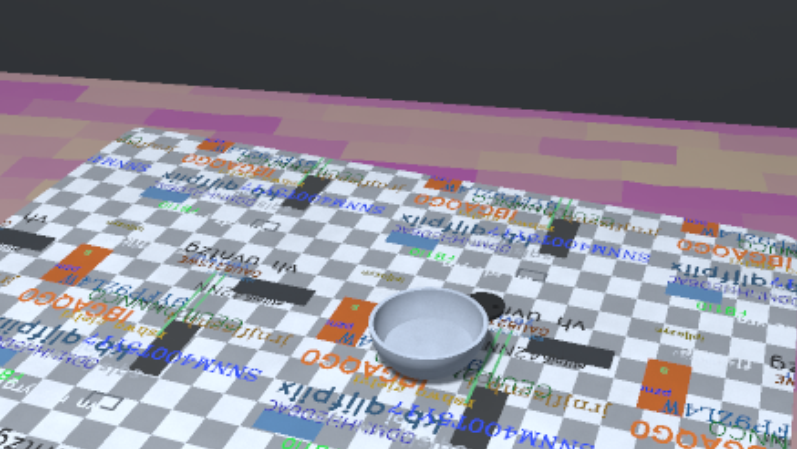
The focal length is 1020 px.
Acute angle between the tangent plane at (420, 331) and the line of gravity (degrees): 90
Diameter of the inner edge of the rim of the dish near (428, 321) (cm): 6.0
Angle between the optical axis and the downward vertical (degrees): 58
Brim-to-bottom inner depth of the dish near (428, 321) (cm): 1.6
